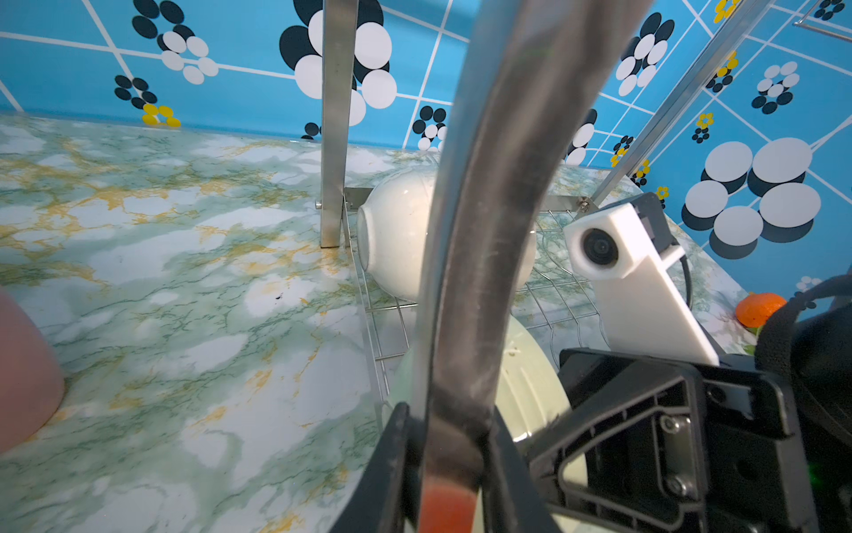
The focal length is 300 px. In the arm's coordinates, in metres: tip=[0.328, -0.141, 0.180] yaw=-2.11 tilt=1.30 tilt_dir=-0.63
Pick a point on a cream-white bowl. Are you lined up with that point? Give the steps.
Cream-white bowl: at (392, 226)
Going straight down, the gripper lands at: (439, 419)
Gap right in the picture: about -0.023 m
Gap up in the picture: about 0.139 m
Picture right, in the arm's axes = (cos(yaw), sin(yaw)) = (cos(-2.11), sin(-2.11)) = (-0.513, -0.858)
Picture up, in the arm's axes = (-sin(yaw), cos(yaw)) = (0.858, -0.513)
Move = gap right * picture right + gap up * picture up = -0.023 * (-0.513, -0.858) + 0.139 * (0.858, -0.513) = (0.131, -0.052) m
Target = tip + move = (0.328, -0.141) + (0.131, -0.052) = (0.459, -0.193) m
Length of the move = sqrt(0.131^2 + (-0.052)^2) = 0.141 m
Lined up (within 0.02 m)? 0.141 >= 0.02, so no
